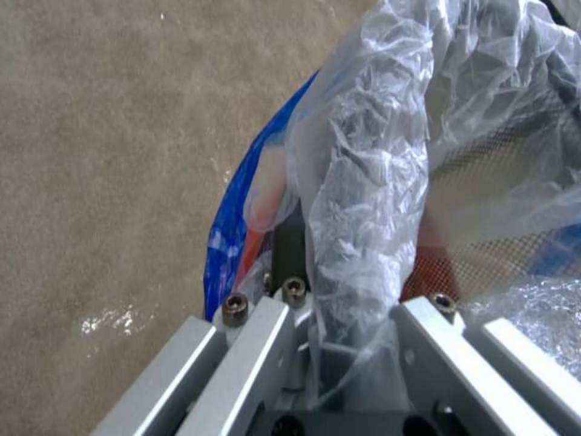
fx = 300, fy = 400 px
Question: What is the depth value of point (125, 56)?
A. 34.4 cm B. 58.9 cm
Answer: B

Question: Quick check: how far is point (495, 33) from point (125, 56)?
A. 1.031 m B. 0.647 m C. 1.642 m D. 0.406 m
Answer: B

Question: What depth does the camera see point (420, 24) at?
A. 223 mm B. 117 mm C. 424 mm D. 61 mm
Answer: B

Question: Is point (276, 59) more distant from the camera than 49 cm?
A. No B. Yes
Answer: B

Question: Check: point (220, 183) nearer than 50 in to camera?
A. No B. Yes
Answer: B

